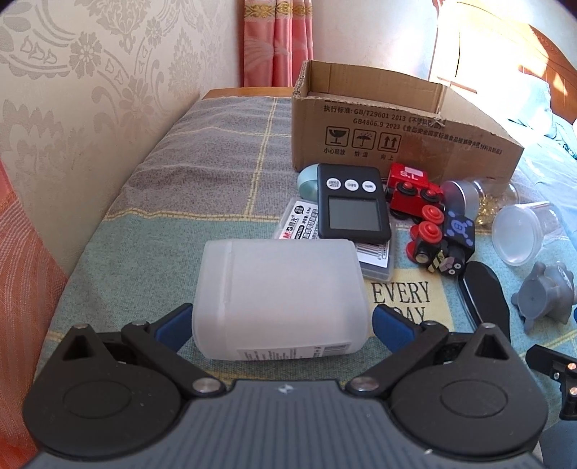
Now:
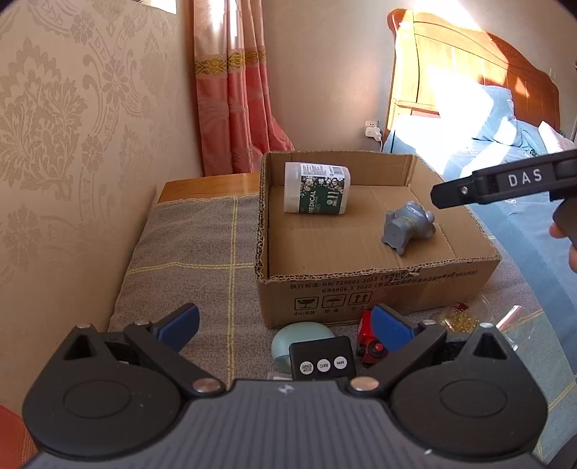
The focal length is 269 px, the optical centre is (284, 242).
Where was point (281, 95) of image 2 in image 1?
[324, 54]
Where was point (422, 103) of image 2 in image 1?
[460, 79]
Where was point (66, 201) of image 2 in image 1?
[126, 52]
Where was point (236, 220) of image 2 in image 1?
[275, 109]
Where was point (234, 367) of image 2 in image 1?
[255, 198]
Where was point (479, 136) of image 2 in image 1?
[515, 119]
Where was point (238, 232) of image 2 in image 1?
[275, 115]
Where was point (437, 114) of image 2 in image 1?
[475, 92]
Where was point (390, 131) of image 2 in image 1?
hidden
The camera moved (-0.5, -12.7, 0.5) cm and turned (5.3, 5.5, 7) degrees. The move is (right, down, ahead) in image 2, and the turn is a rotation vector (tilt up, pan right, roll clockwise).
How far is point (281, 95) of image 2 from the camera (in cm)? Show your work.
Match in image 1: (324, 54)
Lens distortion: too large to triangulate
Depth ≈ 124.2 cm
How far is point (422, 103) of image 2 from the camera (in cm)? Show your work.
Match in image 1: (460, 79)
Lens distortion: too large to triangulate
Depth ≈ 113.9 cm
